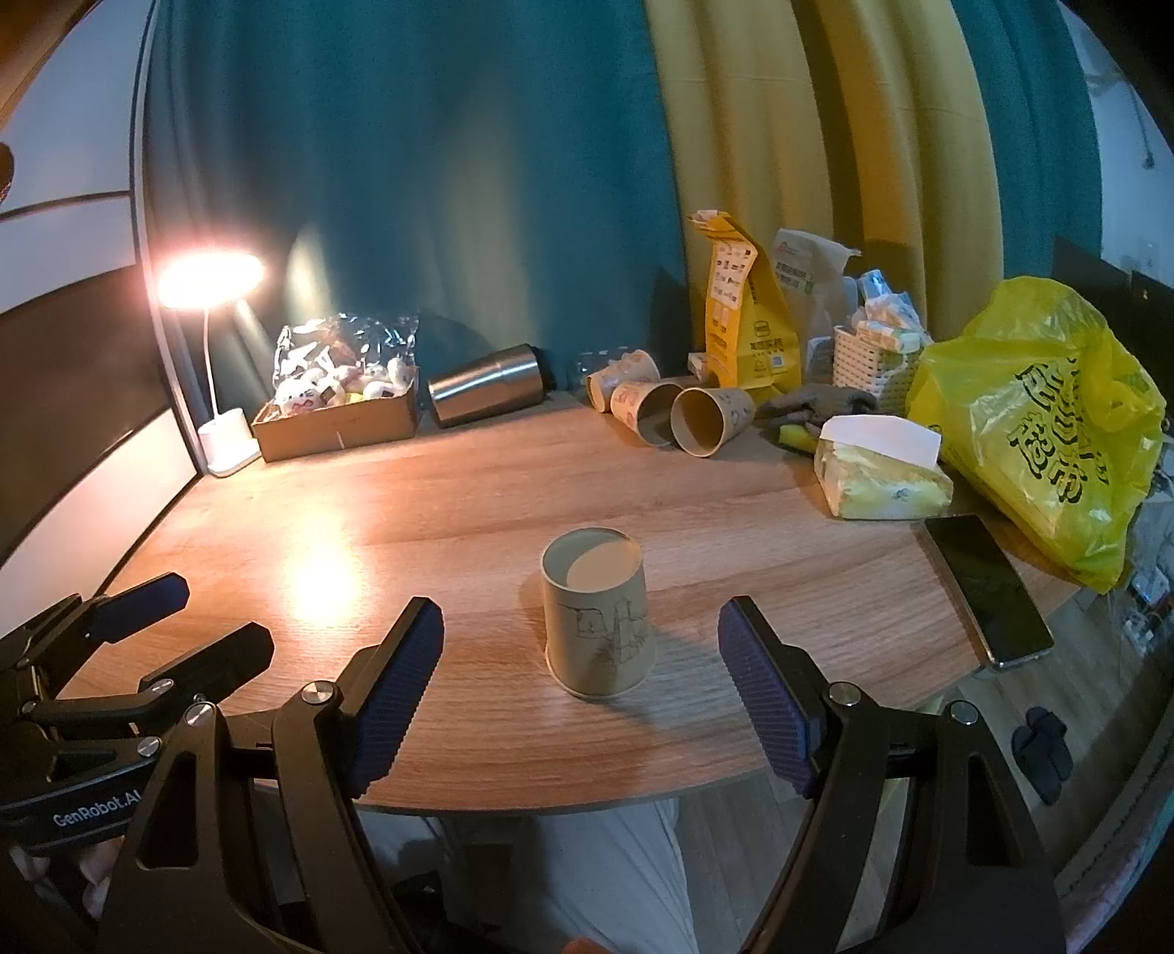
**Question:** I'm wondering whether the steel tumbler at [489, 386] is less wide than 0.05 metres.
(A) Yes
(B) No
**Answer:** B

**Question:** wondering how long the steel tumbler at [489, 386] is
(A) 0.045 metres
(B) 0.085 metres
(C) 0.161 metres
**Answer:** C

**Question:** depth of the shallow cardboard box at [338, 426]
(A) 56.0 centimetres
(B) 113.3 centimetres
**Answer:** A

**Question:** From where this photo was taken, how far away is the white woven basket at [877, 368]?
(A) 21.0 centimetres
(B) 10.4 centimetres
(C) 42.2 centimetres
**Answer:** C

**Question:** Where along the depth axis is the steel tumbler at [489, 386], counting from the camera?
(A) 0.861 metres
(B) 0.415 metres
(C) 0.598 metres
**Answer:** C

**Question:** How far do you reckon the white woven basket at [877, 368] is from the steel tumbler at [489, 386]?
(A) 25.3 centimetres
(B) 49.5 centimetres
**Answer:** B

